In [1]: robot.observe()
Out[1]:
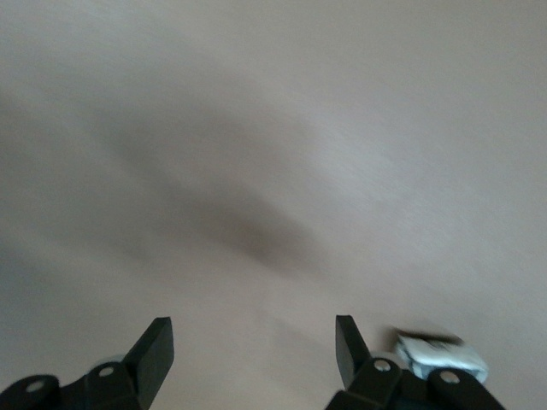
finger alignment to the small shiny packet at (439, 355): Right by 0.118 metres, down by 0.043 metres.
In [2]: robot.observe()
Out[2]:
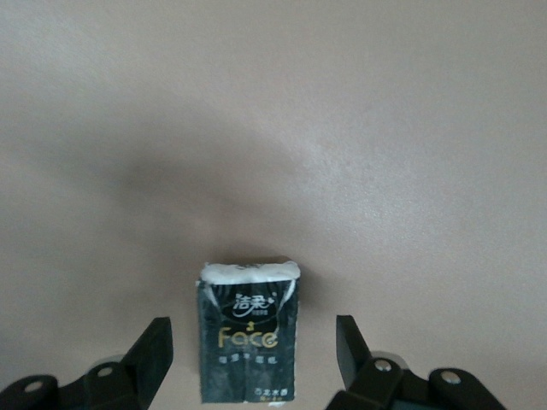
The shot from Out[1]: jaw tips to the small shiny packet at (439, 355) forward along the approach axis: 0.043 metres.
